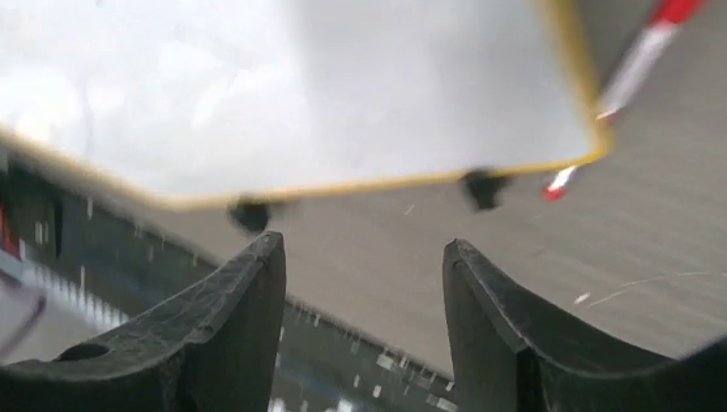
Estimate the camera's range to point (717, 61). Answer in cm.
24.9 centimeters

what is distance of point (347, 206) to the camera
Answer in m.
0.369 meters

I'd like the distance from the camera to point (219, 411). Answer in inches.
3.4 inches

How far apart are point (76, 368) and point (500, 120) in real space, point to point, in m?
0.202 meters

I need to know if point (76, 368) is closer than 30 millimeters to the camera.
No

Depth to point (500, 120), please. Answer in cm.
23.5 centimeters

